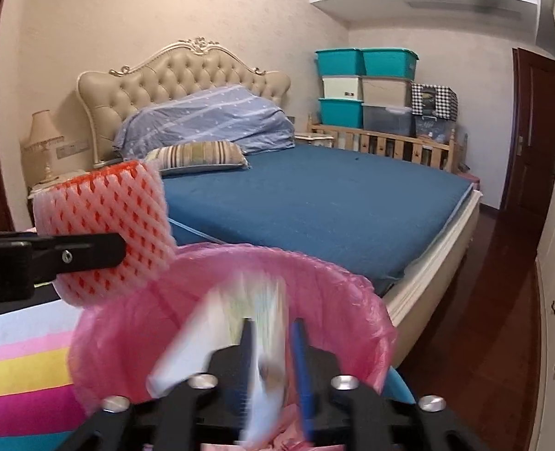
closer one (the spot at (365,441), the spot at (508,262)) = The spot at (365,441).
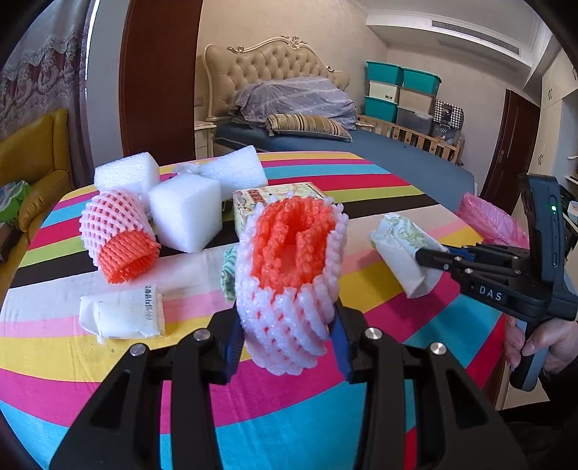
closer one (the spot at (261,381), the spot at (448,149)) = The spot at (261,381).
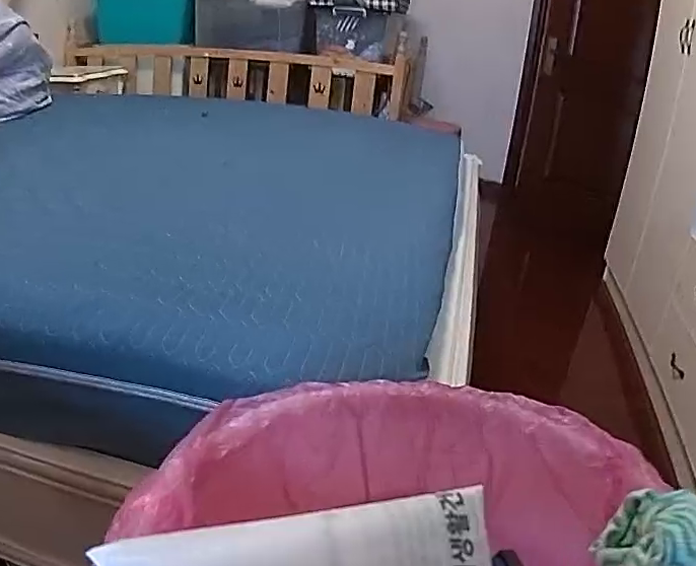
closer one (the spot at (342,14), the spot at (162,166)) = The spot at (162,166).
